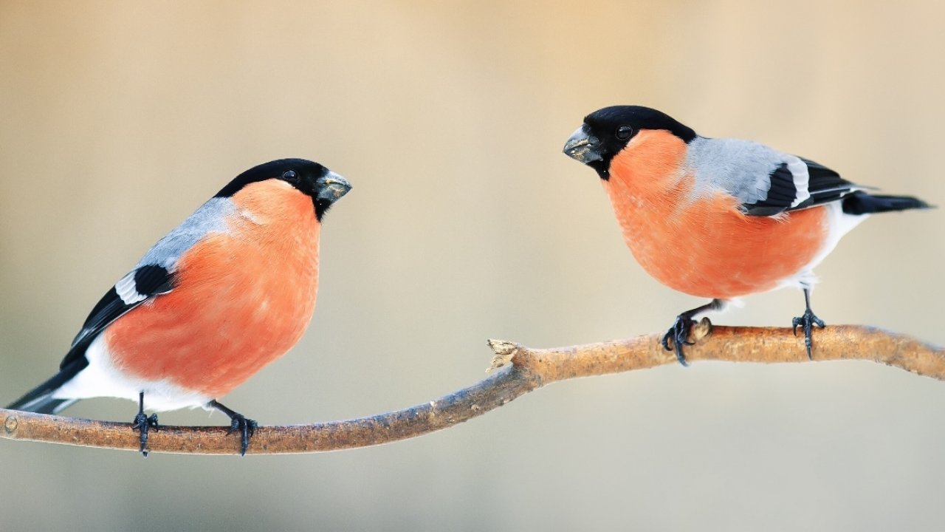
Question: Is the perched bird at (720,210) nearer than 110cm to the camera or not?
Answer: yes

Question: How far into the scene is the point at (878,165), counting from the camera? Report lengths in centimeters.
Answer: Maybe 72.2cm.

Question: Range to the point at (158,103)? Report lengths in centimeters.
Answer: Roughly 74.4cm from the viewpoint.

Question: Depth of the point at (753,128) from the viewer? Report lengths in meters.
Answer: Approximately 0.684m.

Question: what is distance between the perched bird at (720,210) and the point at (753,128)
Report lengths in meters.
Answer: Approximately 0.142m.

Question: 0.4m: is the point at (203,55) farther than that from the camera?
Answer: yes

